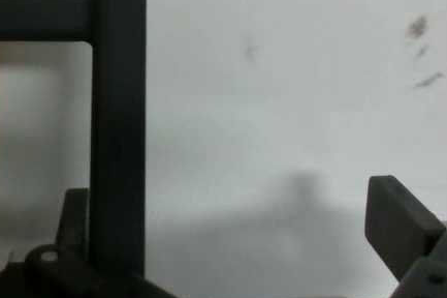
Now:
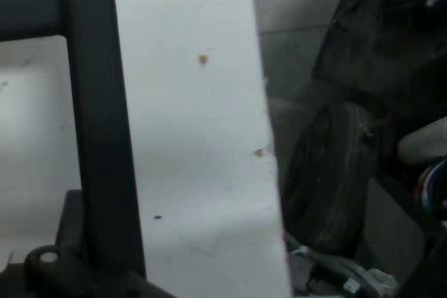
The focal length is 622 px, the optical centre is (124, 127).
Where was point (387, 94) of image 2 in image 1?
out of view
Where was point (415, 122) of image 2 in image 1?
out of view
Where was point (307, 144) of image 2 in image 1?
out of view
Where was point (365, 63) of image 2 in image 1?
out of view
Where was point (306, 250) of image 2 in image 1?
out of view
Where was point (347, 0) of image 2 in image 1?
out of view
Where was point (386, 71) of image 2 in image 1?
out of view
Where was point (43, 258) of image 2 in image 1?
on the gripper
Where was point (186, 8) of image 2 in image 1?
out of view
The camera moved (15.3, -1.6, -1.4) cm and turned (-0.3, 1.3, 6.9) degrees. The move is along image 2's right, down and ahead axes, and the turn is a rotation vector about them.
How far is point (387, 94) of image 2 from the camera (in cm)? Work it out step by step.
Same point in image 1: out of view, so can't triangulate
Depth by eye ≈ 64.3 cm
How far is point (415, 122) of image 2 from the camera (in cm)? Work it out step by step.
Same point in image 1: out of view, so can't triangulate
Depth by eye ≈ 61.5 cm
